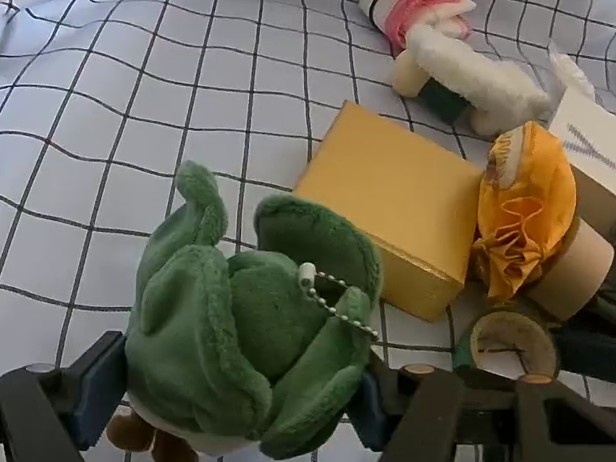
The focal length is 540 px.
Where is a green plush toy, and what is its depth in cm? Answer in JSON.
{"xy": [247, 347], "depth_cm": 11.4}
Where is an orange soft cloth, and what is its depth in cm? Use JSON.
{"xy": [528, 181], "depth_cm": 20.6}
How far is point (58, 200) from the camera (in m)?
0.24
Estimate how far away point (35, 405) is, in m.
0.08
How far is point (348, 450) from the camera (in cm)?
18.6
